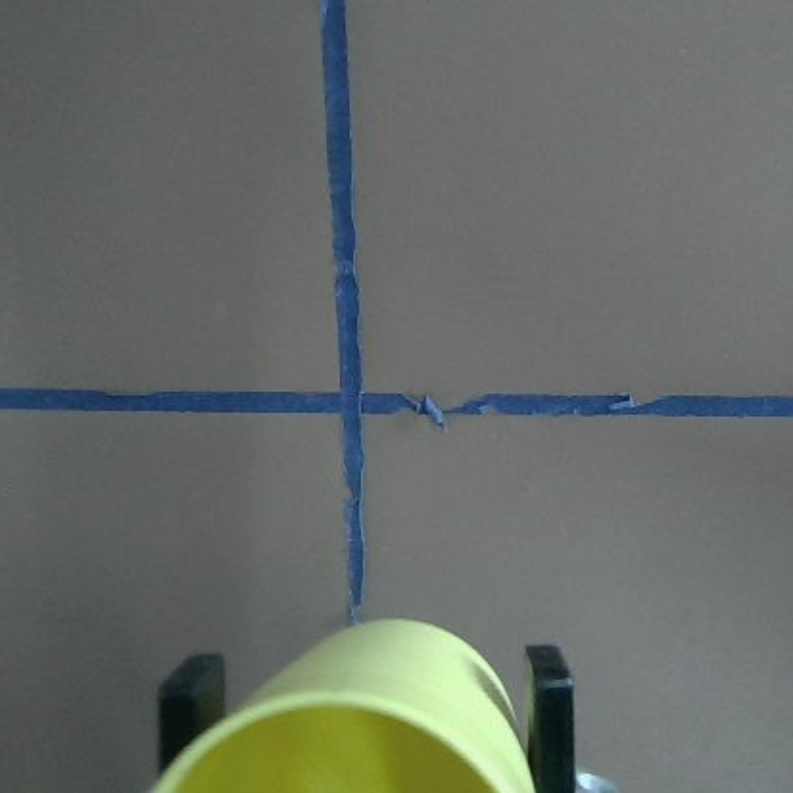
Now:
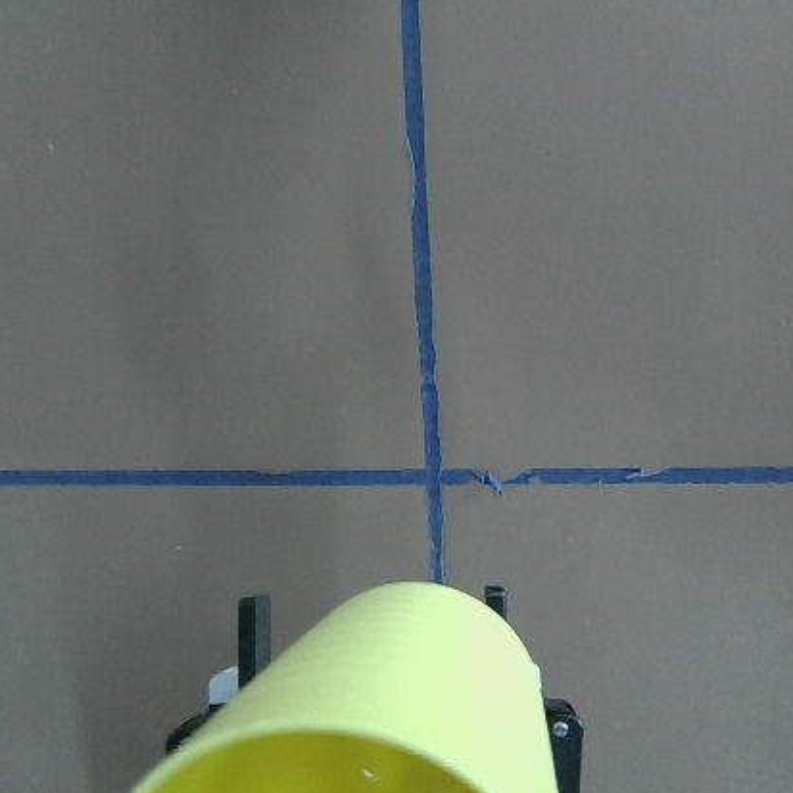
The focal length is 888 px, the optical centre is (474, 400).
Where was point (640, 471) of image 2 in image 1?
[628, 399]
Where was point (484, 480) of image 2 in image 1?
[421, 409]
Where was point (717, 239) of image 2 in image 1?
[753, 81]
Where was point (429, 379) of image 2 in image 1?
[346, 269]
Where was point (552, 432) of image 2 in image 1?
[513, 347]
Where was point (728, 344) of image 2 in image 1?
[756, 231]
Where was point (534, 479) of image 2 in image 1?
[487, 407]
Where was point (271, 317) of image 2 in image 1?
[118, 175]
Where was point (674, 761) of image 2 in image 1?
[649, 751]
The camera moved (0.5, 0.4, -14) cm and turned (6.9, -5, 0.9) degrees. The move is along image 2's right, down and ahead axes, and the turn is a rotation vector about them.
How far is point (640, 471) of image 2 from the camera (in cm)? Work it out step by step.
In image 1: (628, 399)
Lens distortion: small
Without the rotation = (628, 399) rotated by (-6.9, 5, -0.9) degrees = (712, 504)
Disparity in x = 712 − 640 = 72 px
Pixels from centre = 712 − 474 = 238 px
Depth = (focal length × move right − pixels from centre × move ahead) / disparity = (888 × 0.5 − 238 × (-14)) / 72 = (444 − (-3332)) / 72 = 3776 / 72 = 52.4 cm
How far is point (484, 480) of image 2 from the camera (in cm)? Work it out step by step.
In image 1: (421, 409)
Lens distortion: small
Without the rotation = (421, 409) rotated by (-6.9, 5, -0.9) degrees = (500, 517)
Disparity in y = 517 − 480 = 37 px
Pixels from centre = 517 − 400 = 117 px
Depth = (focal length × move down − pixels from centre × move ahead) / disparity = (888 × 0.4 − 117 × (-14)) / 37 = (355.2 − (-1638)) / 37 = 1993.2 / 37 = 53.9 cm
